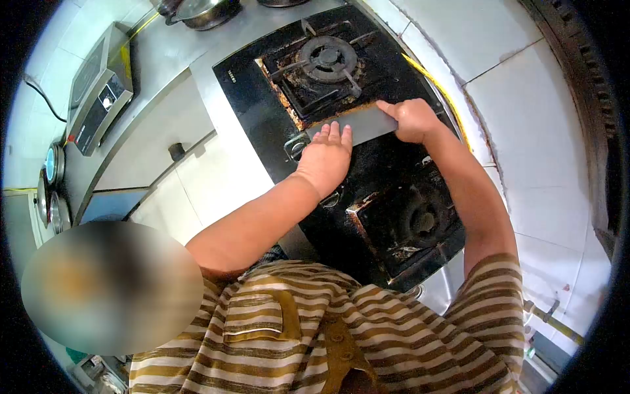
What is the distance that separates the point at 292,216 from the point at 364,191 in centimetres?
18.7

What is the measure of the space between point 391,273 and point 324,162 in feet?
1.028

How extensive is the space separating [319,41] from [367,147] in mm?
268

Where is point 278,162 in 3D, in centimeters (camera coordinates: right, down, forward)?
(-6.9, -4.7, 41.3)

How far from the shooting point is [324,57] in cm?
37.6

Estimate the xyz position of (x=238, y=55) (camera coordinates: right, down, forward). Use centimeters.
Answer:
(-18.4, -32.4, 40.4)

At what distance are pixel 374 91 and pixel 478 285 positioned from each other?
423mm

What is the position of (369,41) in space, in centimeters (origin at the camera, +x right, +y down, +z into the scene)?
(14.6, -36.7, 40.4)

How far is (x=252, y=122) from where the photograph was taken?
411 millimetres

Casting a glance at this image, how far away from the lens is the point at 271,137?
41.0 cm

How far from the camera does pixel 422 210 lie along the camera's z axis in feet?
1.290

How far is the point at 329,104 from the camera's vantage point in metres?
0.403

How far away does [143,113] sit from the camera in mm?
521

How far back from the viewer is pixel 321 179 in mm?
308

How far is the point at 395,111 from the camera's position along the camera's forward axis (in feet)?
1.145

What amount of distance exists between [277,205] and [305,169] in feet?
0.237

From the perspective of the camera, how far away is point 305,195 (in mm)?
295
